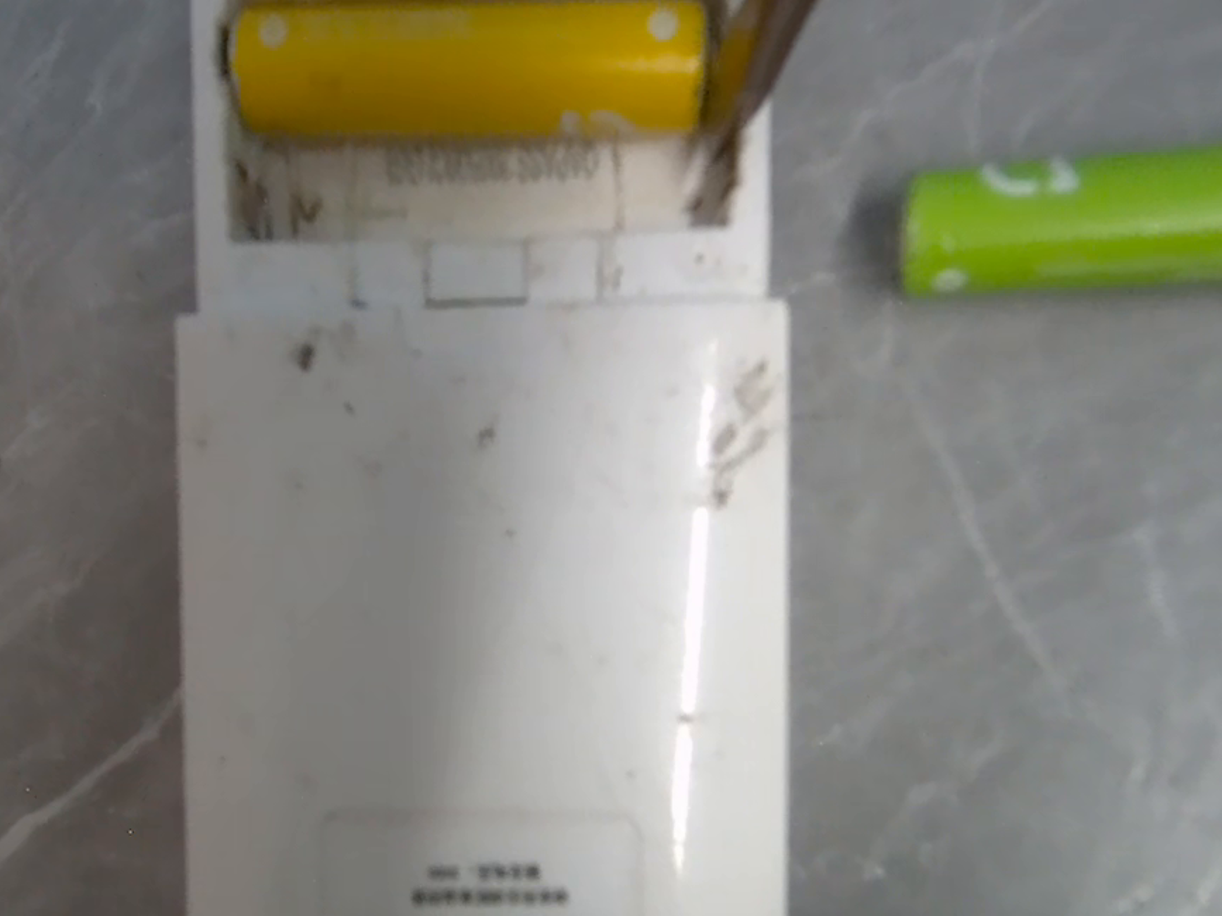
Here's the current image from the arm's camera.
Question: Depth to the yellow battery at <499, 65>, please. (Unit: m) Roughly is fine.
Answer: Depth: 0.08 m.

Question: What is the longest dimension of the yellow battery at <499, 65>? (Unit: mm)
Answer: About 42 mm.

